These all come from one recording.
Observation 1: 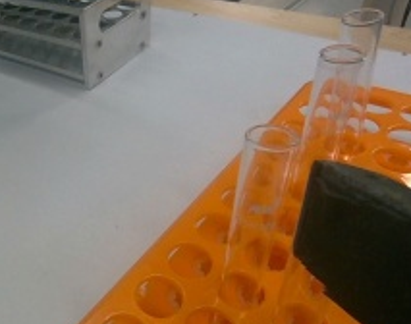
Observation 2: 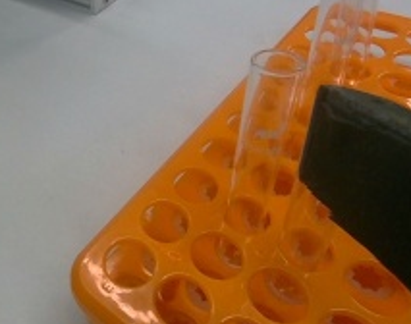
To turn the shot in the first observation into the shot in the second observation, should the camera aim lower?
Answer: yes
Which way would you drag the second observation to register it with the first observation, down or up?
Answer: down
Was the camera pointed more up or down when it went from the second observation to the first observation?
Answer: up
